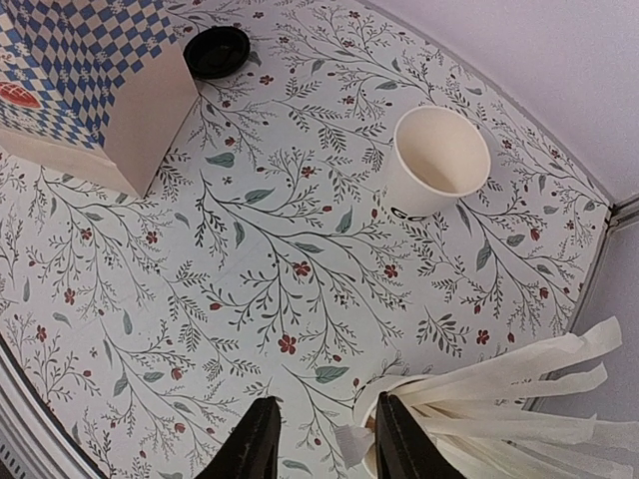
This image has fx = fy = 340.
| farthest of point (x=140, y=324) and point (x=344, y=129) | point (x=344, y=129) |
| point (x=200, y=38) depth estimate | 15 in |
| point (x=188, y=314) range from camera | 12 in |
